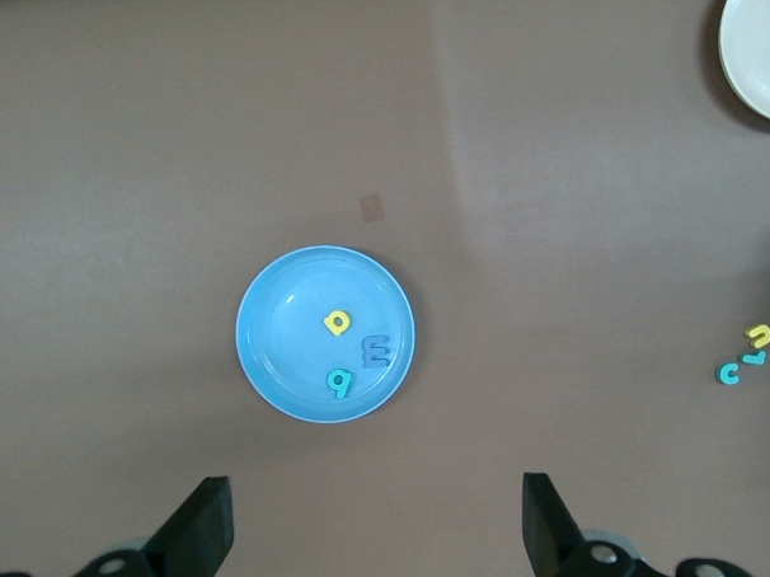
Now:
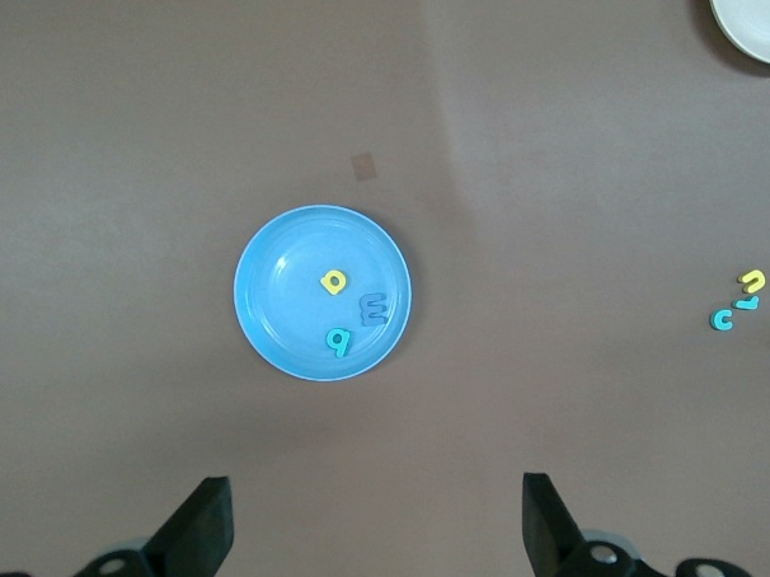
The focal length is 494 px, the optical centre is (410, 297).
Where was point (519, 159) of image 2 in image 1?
[527, 206]
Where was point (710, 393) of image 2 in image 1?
[715, 448]
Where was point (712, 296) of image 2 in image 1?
[719, 350]
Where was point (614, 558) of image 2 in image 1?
on the gripper
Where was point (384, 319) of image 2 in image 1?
[386, 361]
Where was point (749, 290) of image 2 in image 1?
[755, 345]
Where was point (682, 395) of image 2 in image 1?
[687, 449]
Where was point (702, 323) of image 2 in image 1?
[707, 376]
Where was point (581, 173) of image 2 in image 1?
[589, 222]
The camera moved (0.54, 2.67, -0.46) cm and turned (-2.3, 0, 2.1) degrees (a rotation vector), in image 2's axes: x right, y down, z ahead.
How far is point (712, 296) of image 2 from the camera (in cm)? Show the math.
Match in image 1: (719, 350)
Lens distortion: small
Without the rotation = (719, 350) rotated by (2.3, 0, -2.1) degrees = (719, 319)
Disparity in y = 319 - 296 = 23 px
Pixels from centre = 319 - 297 = 22 px
Depth = (focal length * move down - pixels from centre * move ahead) / disparity = (494 * 2.67 - 22 * (-0.46)) / 23 = (1318.98 - (-10.12)) / 23 = 1329.1 / 23 = 57.8 cm
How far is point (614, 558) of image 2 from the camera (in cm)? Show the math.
Match in image 1: it moves with the camera, so can't triangulate
Depth ~ 10.1 cm
